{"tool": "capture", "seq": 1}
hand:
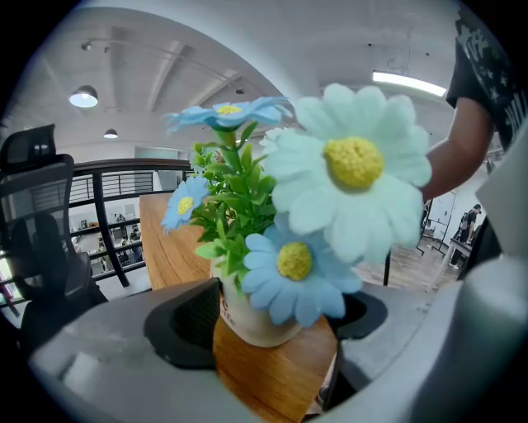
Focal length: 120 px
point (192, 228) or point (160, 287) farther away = Point (192, 228)
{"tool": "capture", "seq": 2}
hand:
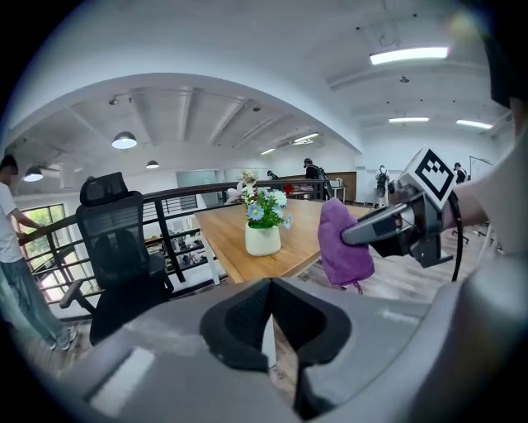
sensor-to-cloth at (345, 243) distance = 17.6 centimeters
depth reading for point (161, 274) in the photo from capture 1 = 13.9 centimeters
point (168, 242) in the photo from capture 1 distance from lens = 21.9 centimeters
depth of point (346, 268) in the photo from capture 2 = 17.1 centimeters
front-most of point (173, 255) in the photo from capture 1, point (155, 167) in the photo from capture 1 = Point (173, 255) in the photo from capture 1
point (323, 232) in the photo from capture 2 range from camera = 20.7 centimeters
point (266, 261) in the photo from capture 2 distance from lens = 30.5 centimeters
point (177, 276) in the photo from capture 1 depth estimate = 14.7 centimeters
